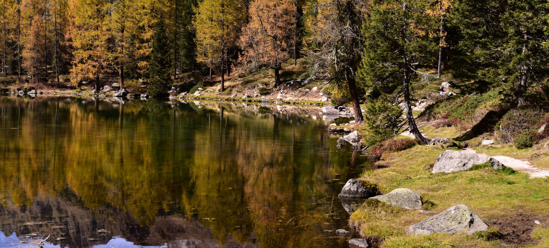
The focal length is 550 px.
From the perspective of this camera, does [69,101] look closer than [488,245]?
No

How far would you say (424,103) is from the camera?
49073mm

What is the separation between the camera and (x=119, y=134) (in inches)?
1520

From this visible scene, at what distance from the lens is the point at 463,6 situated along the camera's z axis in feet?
121

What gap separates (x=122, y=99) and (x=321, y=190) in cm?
5437

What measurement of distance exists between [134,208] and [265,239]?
5.56 m

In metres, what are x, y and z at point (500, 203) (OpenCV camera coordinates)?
(6.95, 2.47, 19.64)

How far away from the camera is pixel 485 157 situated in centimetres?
2511

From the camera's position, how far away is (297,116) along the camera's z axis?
172 ft

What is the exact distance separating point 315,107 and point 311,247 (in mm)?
44217

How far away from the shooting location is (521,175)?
22655 millimetres

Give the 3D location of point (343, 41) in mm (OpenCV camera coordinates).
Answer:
(4439, -5667, 39186)

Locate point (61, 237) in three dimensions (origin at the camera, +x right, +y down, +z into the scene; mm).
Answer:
(-6589, 3533, 16322)

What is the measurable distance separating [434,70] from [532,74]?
2902 cm

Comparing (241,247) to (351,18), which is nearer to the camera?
(241,247)

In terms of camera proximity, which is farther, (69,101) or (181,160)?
(69,101)

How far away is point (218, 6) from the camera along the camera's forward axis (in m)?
74.3

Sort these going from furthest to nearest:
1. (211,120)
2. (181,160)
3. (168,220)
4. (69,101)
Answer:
(69,101) > (211,120) > (181,160) > (168,220)

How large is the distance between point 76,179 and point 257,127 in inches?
835

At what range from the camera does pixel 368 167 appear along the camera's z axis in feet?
95.2

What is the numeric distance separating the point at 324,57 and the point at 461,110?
9.12 meters

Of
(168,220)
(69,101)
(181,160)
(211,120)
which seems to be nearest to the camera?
(168,220)

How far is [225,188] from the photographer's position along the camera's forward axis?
2382 cm
